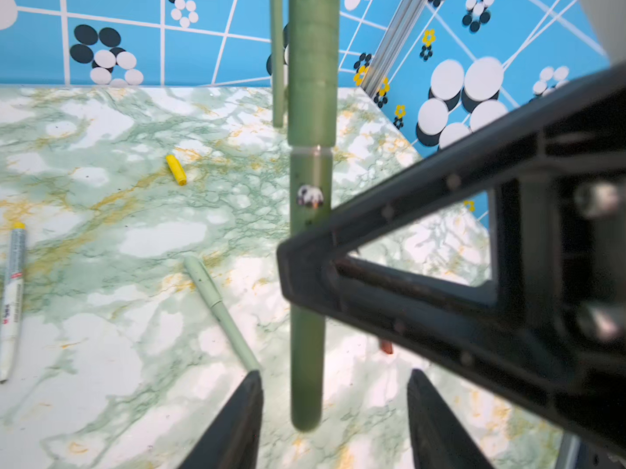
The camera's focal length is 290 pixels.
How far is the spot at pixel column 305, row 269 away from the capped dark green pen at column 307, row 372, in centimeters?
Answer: 3.4 centimeters.
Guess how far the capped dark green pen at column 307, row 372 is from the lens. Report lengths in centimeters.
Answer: 9.1 centimeters.
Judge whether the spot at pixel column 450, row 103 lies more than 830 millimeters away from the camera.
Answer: No.
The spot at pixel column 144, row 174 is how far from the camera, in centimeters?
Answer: 37.0 centimeters.
